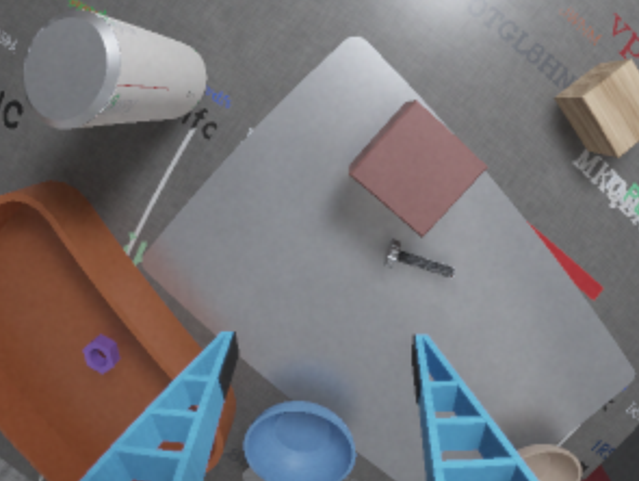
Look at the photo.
The distance from the camera to the block located at (416,167) minus the distance to the can located at (109,72) comes out to 7.9cm.
The camera depth at the bolt located at (414,261) is 31.7cm.
Of the spot at (107,3) and the tray located at (44,328), the one nearer the lens is the spot at (107,3).
When the spot at (471,202) and the bowl located at (300,447) are compared by camera distance, the farther is the bowl located at (300,447).
